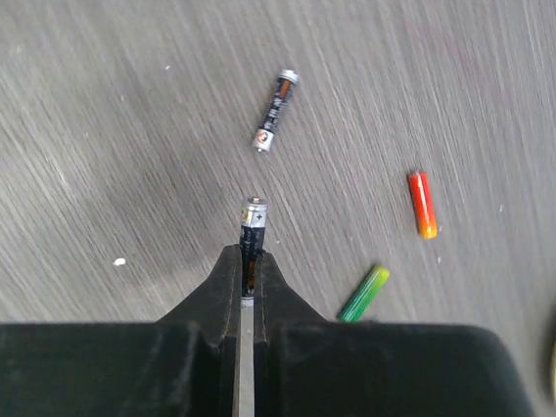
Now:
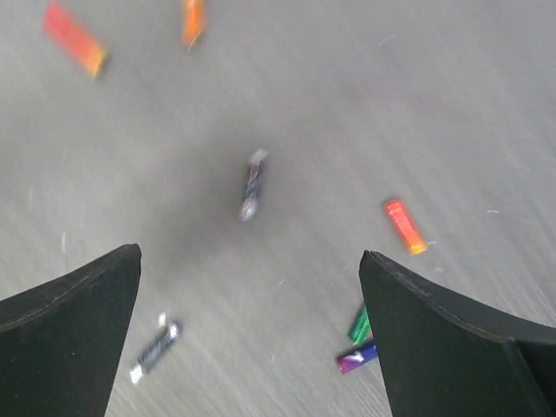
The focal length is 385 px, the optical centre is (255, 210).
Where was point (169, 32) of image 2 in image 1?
out of view
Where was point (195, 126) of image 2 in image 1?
[217, 10]
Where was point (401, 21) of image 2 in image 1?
out of view
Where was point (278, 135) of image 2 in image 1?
[315, 56]
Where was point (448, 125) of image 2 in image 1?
[486, 103]
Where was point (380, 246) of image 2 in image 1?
[394, 221]
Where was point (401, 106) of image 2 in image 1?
[450, 66]
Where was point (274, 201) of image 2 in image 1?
[292, 138]
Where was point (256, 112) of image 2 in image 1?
[297, 17]
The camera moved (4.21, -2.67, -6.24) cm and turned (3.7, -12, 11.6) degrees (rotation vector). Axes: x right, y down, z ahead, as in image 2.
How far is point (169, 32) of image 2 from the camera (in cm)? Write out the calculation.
In image 1: out of view, so can't triangulate
Depth ≈ 24.5 cm
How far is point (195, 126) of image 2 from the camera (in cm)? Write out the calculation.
In image 1: (217, 10)
Lens distortion: small
With the camera's turn undone = (217, 10) rotated by (-3.7, 12, -11.6) degrees = (262, 45)
Parallax in y = 45 - 126 = -81 px
Pixels from centre = 45 - 210 = -165 px
Depth = (focal length × move down - pixels from centre × move ahead) / parallax = (385 × (-2.67) - (-165) × (-6.24)) / (-81) = (-1027.95 - 1029.6) / (-81) = -2057.55 / (-81) = 25.4 cm
